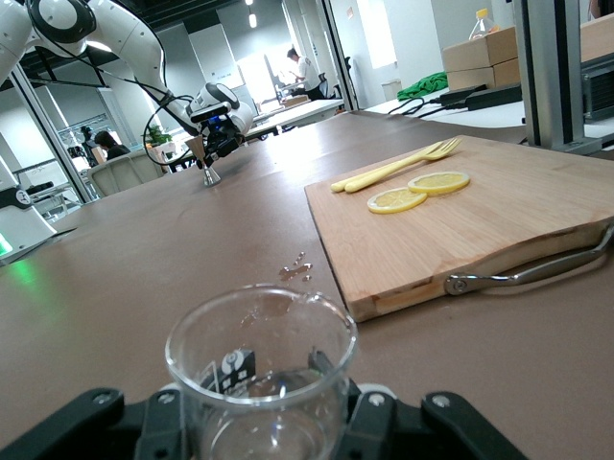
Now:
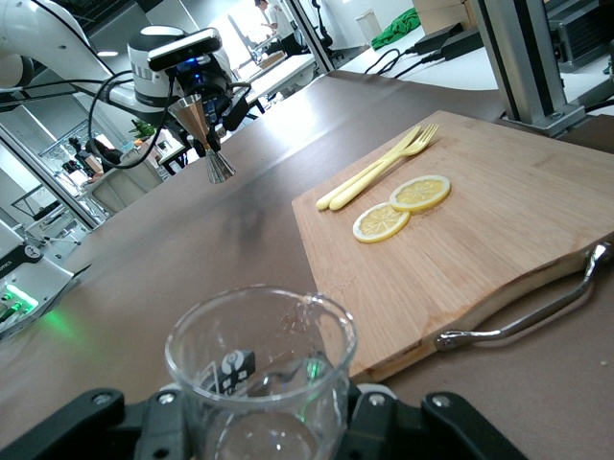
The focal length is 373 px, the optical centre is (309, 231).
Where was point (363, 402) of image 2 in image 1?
on the gripper
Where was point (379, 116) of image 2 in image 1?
[399, 140]
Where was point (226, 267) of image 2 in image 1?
[225, 234]
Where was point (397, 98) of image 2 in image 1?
[419, 129]
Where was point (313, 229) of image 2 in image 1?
[325, 204]
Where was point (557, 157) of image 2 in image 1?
[577, 165]
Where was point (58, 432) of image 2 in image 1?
on the gripper
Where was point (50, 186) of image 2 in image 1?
[56, 150]
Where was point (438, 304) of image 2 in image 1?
[452, 253]
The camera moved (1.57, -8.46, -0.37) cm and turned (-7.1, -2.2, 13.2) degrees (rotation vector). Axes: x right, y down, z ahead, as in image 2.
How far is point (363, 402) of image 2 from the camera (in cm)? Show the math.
Match in image 1: it moves with the camera, so can't triangulate
Depth ≈ 10.9 cm
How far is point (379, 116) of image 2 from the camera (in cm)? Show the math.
Match in image 1: (399, 140)
Lens distortion: small
With the camera's turn undone = (399, 140) rotated by (7.1, 2.2, -13.2) degrees = (388, 67)
Parallax in y = 67 - 116 = -49 px
Pixels from centre = 67 - 231 = -164 px
Depth = (focal length · move down - pixels from centre · move ahead) / parallax = (373 · (-8.46) - (-164) · (-0.37)) / (-49) = (-3155.58 - 60.68) / (-49) = -3216.26 / (-49) = 65.6 cm
